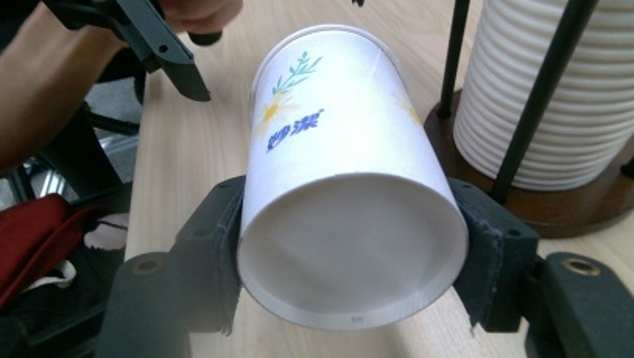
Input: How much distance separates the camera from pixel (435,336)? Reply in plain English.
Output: Roughly 14.0 cm from the viewpoint.
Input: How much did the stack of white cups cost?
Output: Can't tell from the photo.
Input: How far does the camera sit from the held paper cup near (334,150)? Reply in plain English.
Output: Maybe 6.0 cm.
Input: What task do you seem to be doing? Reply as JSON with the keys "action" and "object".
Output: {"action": "gripping", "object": "paper cup"}
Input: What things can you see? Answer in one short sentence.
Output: I can see a paper cup in my gripper, a stack of white cups in a holder with black rods and a round wooden base, a light wood table, part of a person's arm and some red fabric.
